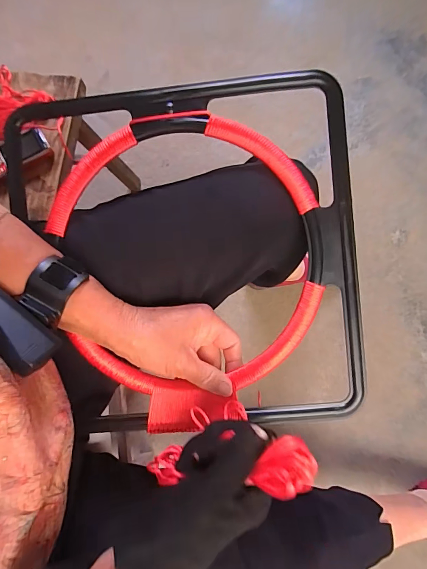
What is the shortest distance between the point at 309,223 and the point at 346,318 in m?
0.100

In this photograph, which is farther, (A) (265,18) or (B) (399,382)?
(A) (265,18)

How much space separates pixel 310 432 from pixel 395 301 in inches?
15.05

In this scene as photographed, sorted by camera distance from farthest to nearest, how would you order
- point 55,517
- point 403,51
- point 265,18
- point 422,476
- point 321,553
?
point 265,18, point 403,51, point 422,476, point 321,553, point 55,517

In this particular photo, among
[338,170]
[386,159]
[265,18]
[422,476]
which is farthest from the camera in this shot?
[265,18]

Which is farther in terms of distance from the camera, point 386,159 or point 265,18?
point 265,18

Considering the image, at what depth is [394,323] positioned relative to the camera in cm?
79.3

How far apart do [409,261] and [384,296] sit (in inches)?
4.58

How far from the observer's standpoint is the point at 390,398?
2.363 feet

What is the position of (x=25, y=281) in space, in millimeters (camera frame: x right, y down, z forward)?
(-153, -2, 274)

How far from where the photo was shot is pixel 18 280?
27.2 centimetres

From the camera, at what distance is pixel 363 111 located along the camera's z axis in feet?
3.138

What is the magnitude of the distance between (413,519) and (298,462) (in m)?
0.531

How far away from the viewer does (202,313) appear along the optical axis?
311mm

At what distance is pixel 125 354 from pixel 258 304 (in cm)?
59.1

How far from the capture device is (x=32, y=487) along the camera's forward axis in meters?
0.235

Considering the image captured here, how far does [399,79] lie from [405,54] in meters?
0.089

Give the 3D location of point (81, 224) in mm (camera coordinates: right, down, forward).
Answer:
(-129, -59, 330)

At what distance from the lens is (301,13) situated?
1.132 metres

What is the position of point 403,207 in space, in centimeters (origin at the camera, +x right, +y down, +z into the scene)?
(49.4, -20.0, 85.6)

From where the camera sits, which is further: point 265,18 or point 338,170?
point 265,18

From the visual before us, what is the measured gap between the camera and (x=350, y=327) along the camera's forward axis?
319 mm

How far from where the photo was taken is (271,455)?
22.0 centimetres
